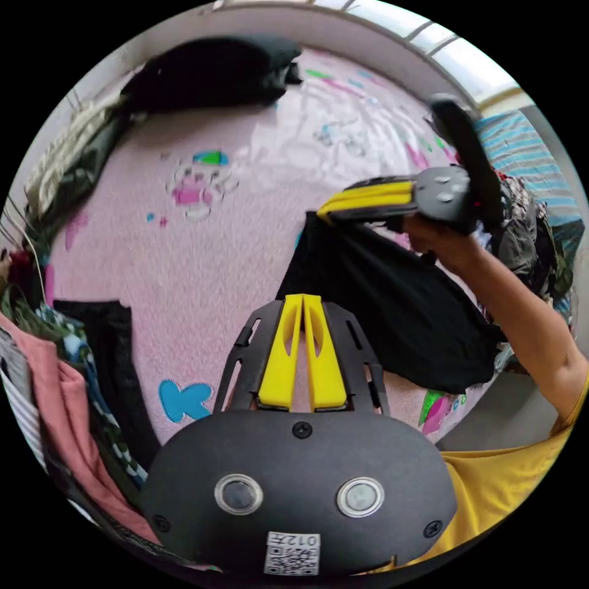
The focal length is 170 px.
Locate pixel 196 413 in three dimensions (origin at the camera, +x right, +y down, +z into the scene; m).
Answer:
(-0.183, 0.211, 0.245)

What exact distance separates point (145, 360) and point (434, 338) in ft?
2.16

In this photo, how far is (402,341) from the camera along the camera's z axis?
1.150 ft

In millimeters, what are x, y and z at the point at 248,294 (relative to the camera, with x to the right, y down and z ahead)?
(-77, -7, 278)

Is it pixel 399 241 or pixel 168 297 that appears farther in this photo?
pixel 399 241

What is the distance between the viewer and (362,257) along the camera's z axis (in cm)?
33.1

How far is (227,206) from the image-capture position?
270mm

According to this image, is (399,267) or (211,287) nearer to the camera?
(211,287)

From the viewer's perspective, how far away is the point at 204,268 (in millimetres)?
260

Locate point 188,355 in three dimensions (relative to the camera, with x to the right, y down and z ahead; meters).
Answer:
(-0.180, 0.095, 0.249)

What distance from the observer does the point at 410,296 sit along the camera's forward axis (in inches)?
14.10

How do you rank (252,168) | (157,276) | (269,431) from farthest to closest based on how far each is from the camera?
(252,168) → (157,276) → (269,431)

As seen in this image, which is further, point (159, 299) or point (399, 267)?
point (399, 267)

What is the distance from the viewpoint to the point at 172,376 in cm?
23.9

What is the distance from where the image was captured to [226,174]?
269mm

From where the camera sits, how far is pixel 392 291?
0.35 metres

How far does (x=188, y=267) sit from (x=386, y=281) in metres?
0.39

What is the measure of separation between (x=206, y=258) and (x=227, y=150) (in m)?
0.25

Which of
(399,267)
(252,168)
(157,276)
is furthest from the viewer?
(399,267)

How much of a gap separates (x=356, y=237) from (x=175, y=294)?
1.157 feet

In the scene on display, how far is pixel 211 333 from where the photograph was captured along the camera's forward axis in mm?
260

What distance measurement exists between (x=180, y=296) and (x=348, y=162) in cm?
47.7

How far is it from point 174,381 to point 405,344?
488mm
